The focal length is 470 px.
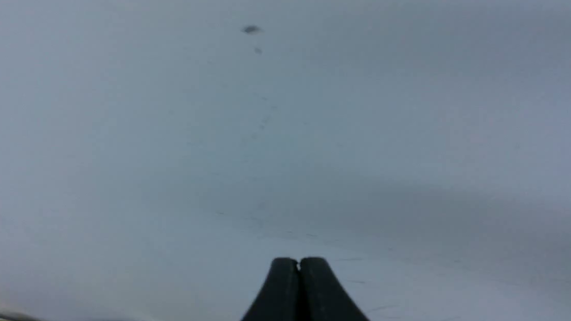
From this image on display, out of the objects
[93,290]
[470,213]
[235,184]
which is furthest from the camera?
[93,290]

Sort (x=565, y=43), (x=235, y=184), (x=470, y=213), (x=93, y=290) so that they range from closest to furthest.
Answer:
(x=565, y=43), (x=470, y=213), (x=235, y=184), (x=93, y=290)

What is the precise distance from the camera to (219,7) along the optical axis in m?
0.27

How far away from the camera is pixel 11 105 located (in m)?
0.33

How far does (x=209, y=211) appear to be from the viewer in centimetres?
31.6

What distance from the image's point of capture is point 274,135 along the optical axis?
28.5cm

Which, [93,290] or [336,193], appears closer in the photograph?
[336,193]

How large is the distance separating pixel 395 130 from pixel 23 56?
244mm

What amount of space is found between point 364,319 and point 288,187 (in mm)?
212

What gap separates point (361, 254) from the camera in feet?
0.97

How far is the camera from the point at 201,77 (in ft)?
0.93

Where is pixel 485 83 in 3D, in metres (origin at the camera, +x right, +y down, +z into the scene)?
(0.105, -0.040, 0.247)

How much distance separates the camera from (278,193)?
29.8 centimetres

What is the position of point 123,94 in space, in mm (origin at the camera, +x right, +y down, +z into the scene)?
(-104, -42, 302)

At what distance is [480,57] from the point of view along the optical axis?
244 mm

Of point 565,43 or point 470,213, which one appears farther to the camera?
point 470,213

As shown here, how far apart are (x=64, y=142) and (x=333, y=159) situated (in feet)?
0.62

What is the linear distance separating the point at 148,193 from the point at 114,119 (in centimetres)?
5.5

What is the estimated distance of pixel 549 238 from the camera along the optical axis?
26.7cm

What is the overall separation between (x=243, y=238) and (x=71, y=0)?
0.18 meters

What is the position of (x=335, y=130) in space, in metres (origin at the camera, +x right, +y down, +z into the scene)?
(0.029, -0.017, 0.275)

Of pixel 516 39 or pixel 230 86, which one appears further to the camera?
pixel 230 86

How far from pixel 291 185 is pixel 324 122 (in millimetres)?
47
